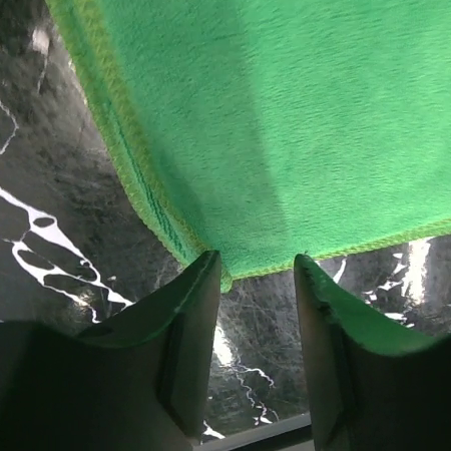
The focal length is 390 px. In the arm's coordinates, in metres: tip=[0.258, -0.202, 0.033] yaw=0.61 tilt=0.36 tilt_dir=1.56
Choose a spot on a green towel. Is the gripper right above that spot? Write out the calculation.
Green towel: at (284, 112)
Spot straight below the gripper: (248, 236)
Gap right in the picture ~ 0.013 m
Gap up in the picture ~ 0.053 m
Picture right, in the arm's axes = (cos(yaw), sin(yaw)) = (cos(0.61), sin(0.61)) = (0.820, 0.573)
Picture up, in the arm's axes = (-sin(yaw), cos(yaw)) = (-0.573, 0.820)
Move = gap right * picture right + gap up * picture up = 0.013 * (0.820, 0.573) + 0.053 * (-0.573, 0.820) = (-0.020, 0.051) m
Target = tip + move = (0.258, -0.202) + (-0.020, 0.051) = (0.238, -0.151) m
Distance to move = sqrt((-0.020)**2 + 0.051**2) = 0.055 m
Lined up (within 0.02 m)? 0.055 >= 0.02, so no
